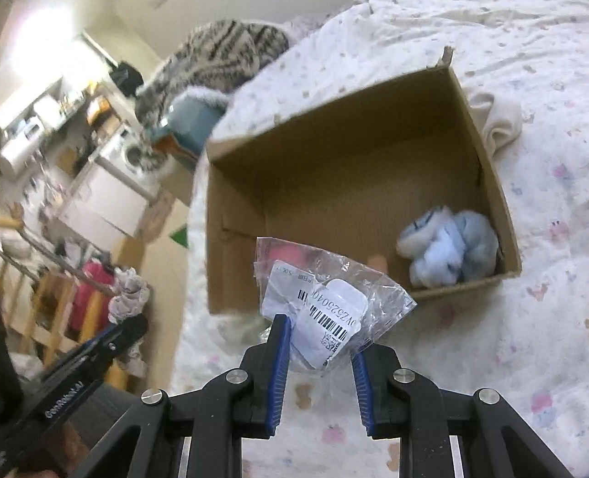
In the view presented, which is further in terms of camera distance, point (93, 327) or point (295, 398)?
point (93, 327)

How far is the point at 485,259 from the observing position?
7.42 inches

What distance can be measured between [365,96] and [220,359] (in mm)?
354

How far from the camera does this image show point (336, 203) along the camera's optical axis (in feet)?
1.09

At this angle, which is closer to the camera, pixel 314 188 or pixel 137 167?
pixel 314 188

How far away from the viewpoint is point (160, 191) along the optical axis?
279.2 centimetres

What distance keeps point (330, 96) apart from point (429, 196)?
0.42 meters

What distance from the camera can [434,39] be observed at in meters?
0.49

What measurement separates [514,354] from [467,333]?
47mm

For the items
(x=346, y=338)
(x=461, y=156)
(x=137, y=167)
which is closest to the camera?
(x=346, y=338)

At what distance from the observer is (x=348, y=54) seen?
71.9 cm

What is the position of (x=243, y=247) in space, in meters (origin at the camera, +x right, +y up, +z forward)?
(-0.062, -0.010, 0.342)

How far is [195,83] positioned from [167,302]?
123.7 cm

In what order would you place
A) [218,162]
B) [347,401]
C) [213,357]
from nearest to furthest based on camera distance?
[347,401]
[218,162]
[213,357]

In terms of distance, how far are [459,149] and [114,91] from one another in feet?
11.27

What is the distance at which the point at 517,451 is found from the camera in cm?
3.6

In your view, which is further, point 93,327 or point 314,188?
point 93,327

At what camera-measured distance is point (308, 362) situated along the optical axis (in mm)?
105

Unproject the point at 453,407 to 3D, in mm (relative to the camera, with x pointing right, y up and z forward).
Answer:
(44, -47, 59)

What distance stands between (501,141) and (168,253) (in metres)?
1.92

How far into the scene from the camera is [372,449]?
0.595 ft

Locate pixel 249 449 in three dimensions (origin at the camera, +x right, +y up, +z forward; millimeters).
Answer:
(-55, -225, 240)

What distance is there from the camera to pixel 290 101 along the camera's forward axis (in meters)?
0.63
